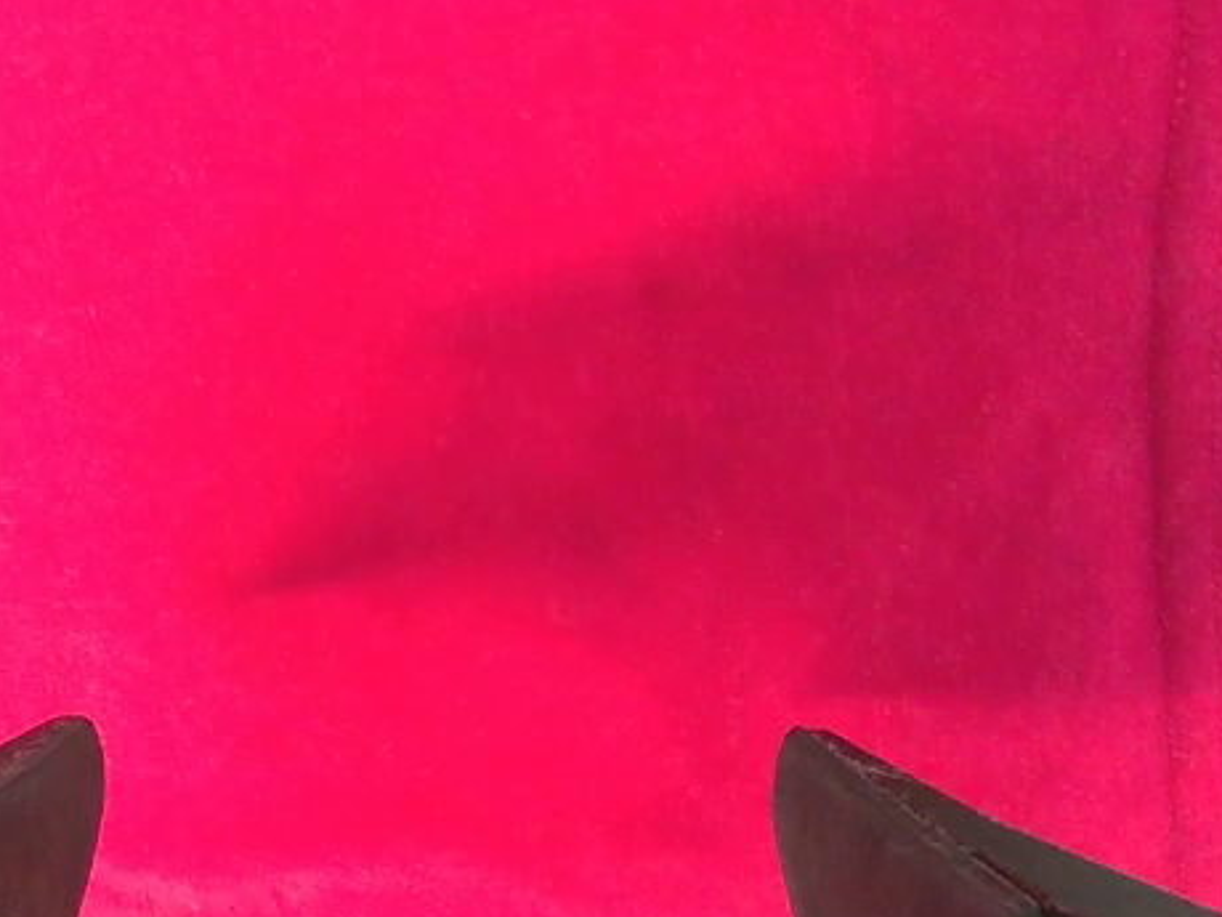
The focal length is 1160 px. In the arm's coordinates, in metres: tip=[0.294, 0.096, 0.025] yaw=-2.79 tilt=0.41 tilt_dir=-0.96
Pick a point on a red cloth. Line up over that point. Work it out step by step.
Red cloth: at (463, 389)
Spot straight below the gripper: (453, 668)
Error right in the picture ≈ 0.001 m
Error up in the picture ≈ 0.041 m
Picture right, in the arm's axes = (cos(yaw), sin(yaw)) = (cos(-2.79), sin(-2.79)) = (-0.939, -0.344)
Picture up, in the arm's axes = (-sin(yaw), cos(yaw)) = (0.344, -0.939)
Move = error right × picture right + error up × picture up = 0.001 × (-0.939, -0.344) + 0.041 × (0.344, -0.939) = (0.013, -0.039) m
New position = tip + move = (0.294, 0.096) + (0.013, -0.039) = (0.307, 0.057) m
Distance to move = √(0.013² + (-0.039)²) = 0.041 m
Already lined up (within 0.02 m)? 0.041 ≥ 0.02, so no
